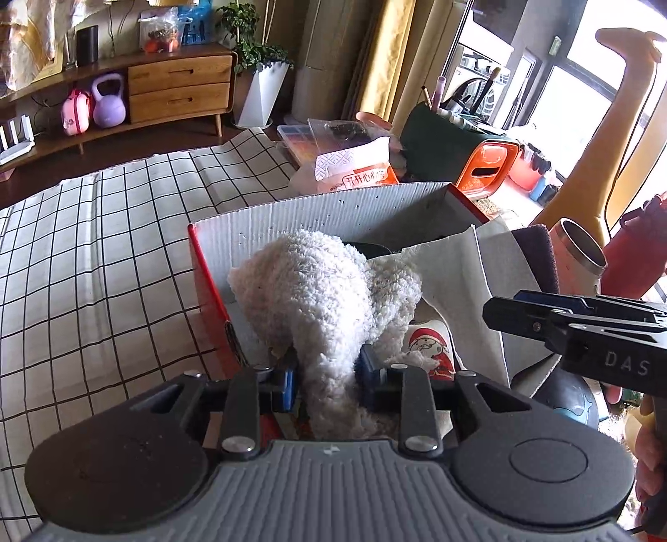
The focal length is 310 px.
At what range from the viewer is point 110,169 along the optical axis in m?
0.388

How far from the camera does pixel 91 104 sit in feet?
3.198

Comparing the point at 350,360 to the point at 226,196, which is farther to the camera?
the point at 226,196

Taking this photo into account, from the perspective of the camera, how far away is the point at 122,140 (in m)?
1.283

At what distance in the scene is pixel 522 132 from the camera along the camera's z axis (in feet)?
7.073

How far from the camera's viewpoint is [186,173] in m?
0.411

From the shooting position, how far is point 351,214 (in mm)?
287

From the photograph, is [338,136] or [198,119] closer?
[338,136]

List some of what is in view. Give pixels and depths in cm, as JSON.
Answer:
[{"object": "fluffy white towel", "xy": [321, 292], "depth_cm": 13.1}, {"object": "red-sided box", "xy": [333, 208], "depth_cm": 27.0}, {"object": "orange-and-white packet", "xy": [354, 171], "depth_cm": 34.9}]

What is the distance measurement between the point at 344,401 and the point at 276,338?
1.78 inches

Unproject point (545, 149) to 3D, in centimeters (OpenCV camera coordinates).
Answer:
(192.3, -114.7, 213.7)

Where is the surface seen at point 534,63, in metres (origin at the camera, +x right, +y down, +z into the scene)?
(1.665, -1.750, 1.677)

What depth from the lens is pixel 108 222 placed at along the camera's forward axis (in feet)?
1.053

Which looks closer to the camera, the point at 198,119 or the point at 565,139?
the point at 198,119

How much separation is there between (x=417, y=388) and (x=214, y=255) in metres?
0.195

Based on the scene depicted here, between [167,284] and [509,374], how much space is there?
32.6 cm

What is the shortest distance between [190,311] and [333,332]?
0.204 meters

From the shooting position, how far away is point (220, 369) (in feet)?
0.810
